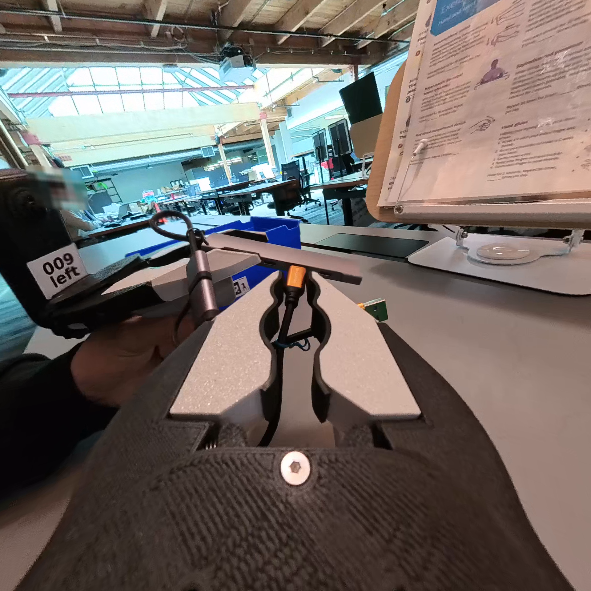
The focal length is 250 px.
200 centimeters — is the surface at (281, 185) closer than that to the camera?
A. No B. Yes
A
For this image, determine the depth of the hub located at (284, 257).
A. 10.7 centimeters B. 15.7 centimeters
B
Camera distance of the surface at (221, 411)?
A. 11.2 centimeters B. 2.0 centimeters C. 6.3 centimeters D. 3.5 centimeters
C
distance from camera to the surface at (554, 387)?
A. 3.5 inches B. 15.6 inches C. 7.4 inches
C
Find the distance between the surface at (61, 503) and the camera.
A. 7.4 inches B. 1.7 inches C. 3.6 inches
A
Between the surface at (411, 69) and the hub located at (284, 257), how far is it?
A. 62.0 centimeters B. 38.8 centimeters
B
